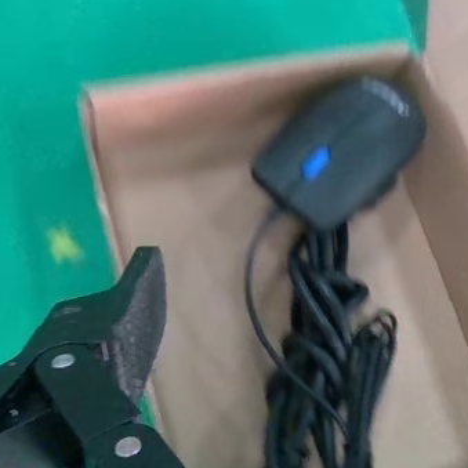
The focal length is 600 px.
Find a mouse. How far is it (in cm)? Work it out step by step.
Pixel: (329, 166)
Opposite edges: (285, 208), (403, 91)
Size in the image = √((403 − 285)² + (208 − 91)²) = 166 px
Actual size ≈ 8.8 cm
Depth = focal length × actual size / size in the image = 600 × 8.8 / 166 = 31.8 cm
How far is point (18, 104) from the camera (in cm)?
31.4
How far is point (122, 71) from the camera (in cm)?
33.9
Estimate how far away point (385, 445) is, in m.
0.315
